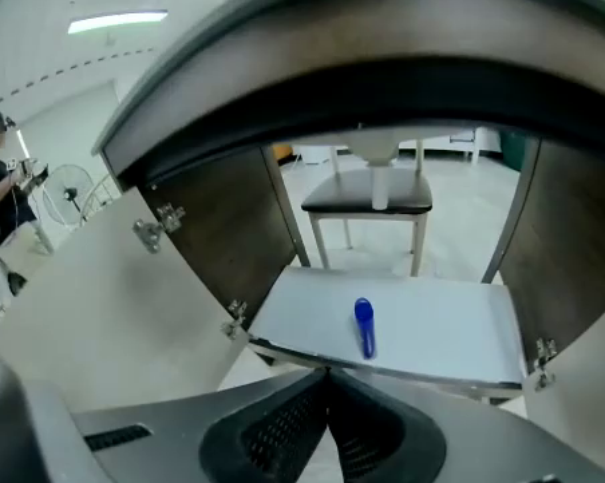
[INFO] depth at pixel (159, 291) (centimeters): 32.1
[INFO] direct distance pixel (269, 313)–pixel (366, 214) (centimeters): 39.5
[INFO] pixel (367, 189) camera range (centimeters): 61.9
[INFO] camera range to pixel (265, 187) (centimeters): 62.6
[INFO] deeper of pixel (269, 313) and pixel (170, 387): pixel (269, 313)
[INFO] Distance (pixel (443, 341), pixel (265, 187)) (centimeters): 63.8
